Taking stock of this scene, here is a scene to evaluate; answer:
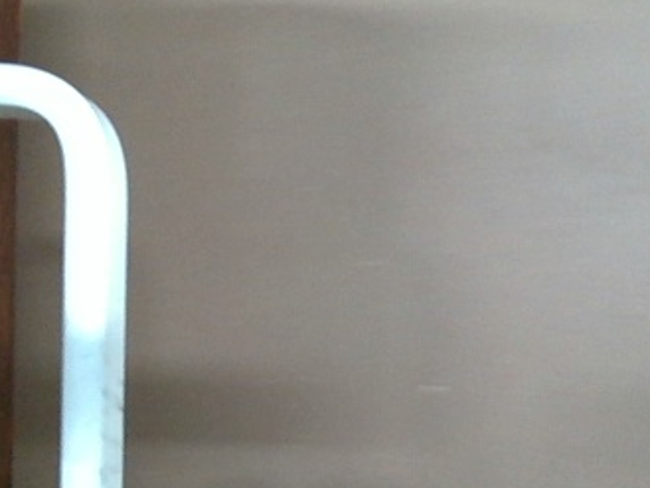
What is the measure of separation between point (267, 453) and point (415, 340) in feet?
0.226

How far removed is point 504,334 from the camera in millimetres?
275

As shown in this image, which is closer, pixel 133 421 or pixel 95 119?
pixel 95 119

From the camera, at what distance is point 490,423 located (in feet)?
0.899

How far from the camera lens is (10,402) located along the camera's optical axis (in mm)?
173

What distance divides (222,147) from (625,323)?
0.161 meters

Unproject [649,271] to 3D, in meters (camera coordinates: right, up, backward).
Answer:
(0.118, -0.010, -0.272)

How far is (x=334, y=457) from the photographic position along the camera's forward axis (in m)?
0.278

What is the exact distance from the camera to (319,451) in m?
0.279

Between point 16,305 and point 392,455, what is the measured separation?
151mm

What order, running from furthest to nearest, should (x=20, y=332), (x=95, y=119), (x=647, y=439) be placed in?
(x=20, y=332), (x=647, y=439), (x=95, y=119)

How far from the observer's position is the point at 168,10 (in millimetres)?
293

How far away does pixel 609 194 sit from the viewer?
0.901 feet

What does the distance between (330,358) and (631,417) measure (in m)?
0.111

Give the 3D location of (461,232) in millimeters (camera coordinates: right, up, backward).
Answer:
(50, 4, -279)

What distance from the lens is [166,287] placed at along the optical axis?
0.288 meters

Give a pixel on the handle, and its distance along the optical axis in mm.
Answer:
(93,396), 129 mm

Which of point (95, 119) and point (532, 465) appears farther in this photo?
point (532, 465)
